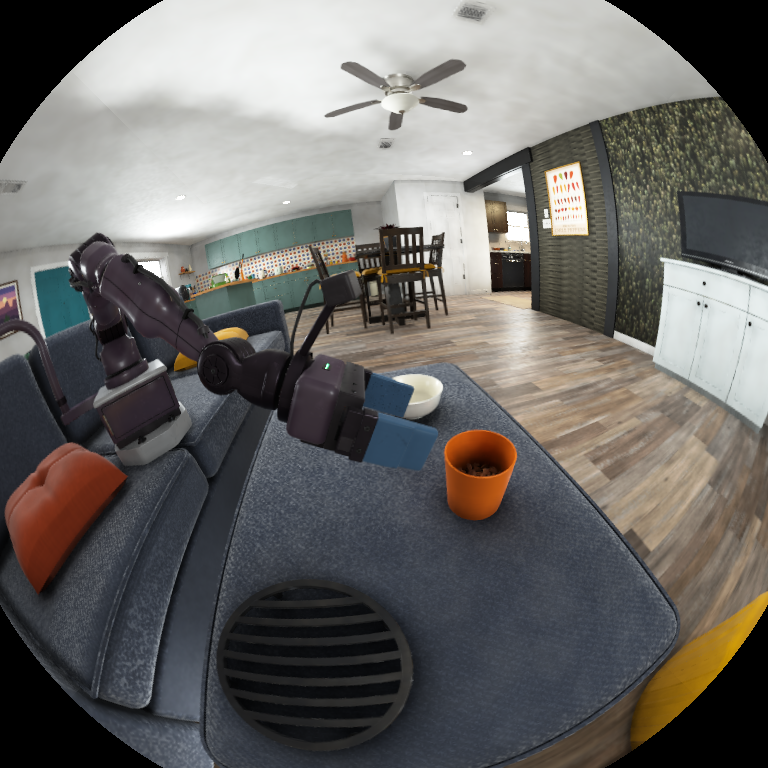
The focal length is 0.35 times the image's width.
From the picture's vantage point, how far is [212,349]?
0.198m

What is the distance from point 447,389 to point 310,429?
0.419 m

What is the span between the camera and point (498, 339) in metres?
2.262

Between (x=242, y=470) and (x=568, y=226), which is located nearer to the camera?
(x=242, y=470)

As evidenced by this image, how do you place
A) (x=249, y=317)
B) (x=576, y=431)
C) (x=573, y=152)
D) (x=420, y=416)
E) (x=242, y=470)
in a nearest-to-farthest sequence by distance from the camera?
(x=420, y=416)
(x=242, y=470)
(x=576, y=431)
(x=249, y=317)
(x=573, y=152)

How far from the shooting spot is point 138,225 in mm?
2335

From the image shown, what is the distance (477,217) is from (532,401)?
4.706 meters

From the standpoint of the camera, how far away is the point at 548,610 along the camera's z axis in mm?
150

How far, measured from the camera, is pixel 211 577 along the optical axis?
404 millimetres

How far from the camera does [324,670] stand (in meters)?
0.130

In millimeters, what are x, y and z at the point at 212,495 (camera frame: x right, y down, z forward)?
(-435, 283, 539)

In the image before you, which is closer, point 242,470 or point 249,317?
point 242,470

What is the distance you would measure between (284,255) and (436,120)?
4.757 meters

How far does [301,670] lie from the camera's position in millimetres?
128

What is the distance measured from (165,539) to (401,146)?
13.128ft

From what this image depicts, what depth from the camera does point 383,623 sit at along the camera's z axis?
16.7 centimetres

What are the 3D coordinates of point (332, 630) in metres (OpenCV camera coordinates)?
(-0.048, 0.228, 0.169)

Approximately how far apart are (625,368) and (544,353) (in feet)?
2.314

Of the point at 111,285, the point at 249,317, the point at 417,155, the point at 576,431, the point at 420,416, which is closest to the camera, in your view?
the point at 111,285

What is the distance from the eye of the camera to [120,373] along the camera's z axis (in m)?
0.384

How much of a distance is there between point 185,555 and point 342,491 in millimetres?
409

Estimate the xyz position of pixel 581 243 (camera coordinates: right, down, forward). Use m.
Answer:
(2.198, -1.563, 2.108)

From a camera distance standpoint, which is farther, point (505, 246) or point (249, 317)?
point (505, 246)
